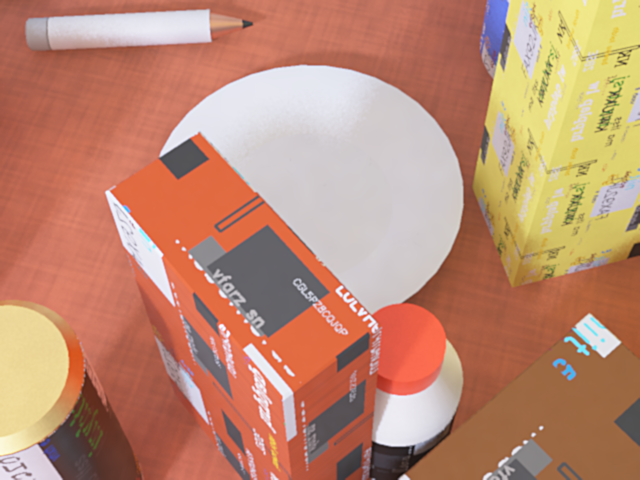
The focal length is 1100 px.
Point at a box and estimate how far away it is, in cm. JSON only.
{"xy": [249, 320], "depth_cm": 31.3}
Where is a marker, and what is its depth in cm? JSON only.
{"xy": [129, 29], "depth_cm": 56.5}
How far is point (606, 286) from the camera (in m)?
0.505
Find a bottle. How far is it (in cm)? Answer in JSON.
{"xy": [412, 390], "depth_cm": 38.4}
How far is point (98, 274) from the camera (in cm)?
51.2
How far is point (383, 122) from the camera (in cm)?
53.8
